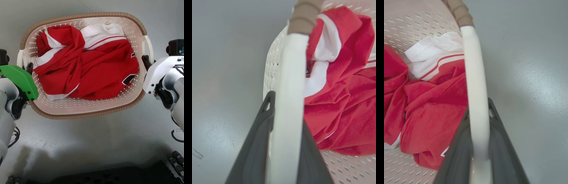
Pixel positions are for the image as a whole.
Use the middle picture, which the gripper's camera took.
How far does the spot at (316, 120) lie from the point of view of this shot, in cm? From the lens, the spot at (316, 120) is about 15.4 cm away.
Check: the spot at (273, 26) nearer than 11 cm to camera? No
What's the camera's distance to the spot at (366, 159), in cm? By my estimate, the spot at (366, 159) is 20.5 cm from the camera.
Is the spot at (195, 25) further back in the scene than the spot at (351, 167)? No
